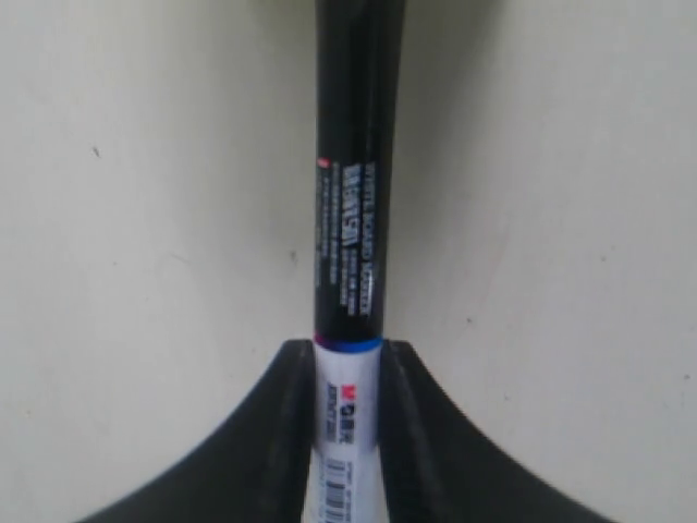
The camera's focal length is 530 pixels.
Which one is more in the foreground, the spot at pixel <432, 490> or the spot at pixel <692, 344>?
the spot at pixel <432, 490>
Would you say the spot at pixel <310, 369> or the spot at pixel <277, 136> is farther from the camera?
the spot at pixel <277, 136>
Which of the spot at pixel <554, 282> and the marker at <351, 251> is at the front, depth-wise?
the marker at <351, 251>
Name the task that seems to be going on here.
Gripping a whiteboard marker
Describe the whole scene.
A whiteboard marker with a black section and a white section runs down the middle of the view, between two dark gripper fingers. Behind it is a plain, pale grey surface with small dark specks and marks. The image is slightly blurry.
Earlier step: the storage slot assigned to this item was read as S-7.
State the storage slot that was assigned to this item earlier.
S-7
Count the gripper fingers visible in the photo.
Two
